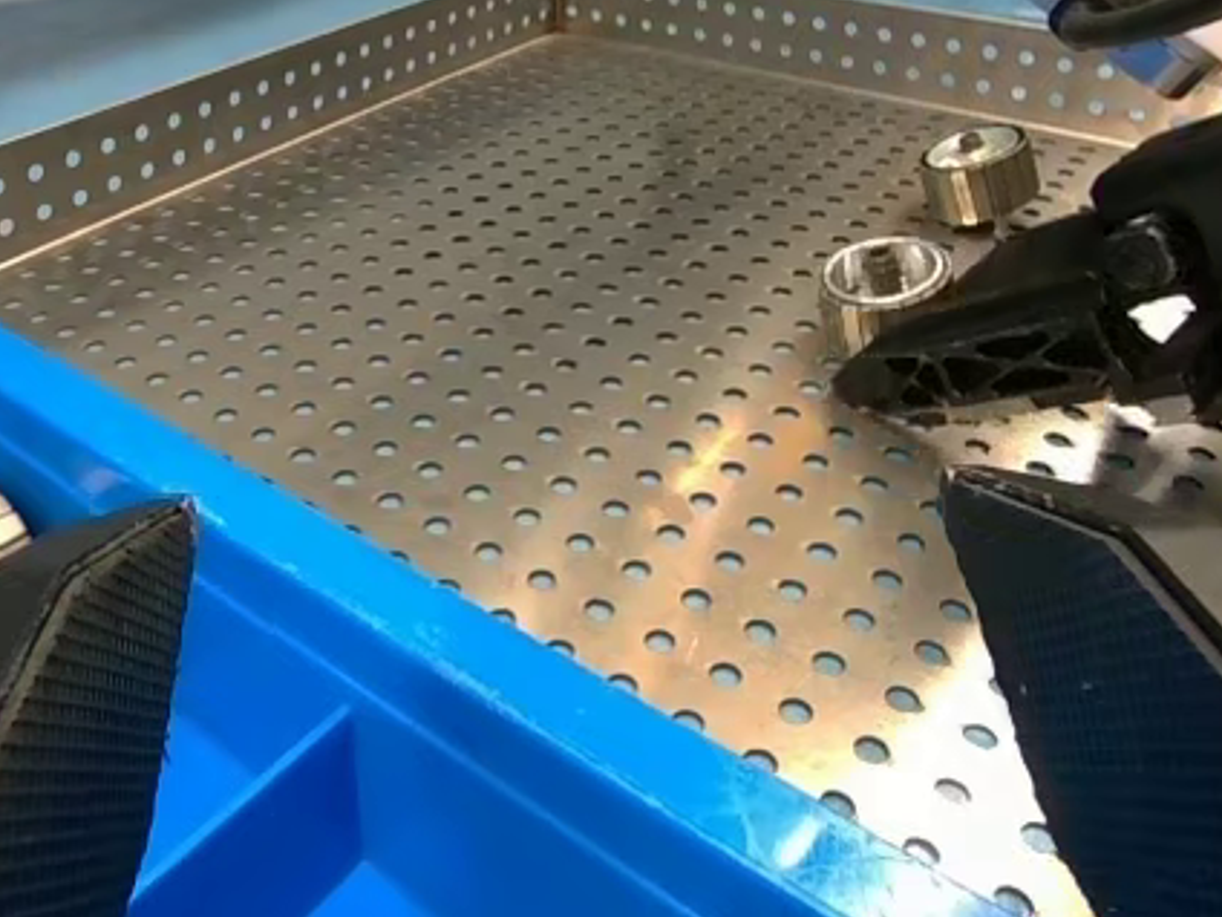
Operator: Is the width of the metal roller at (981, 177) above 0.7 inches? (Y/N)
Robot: Y
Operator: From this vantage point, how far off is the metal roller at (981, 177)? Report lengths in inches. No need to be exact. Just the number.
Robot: 16
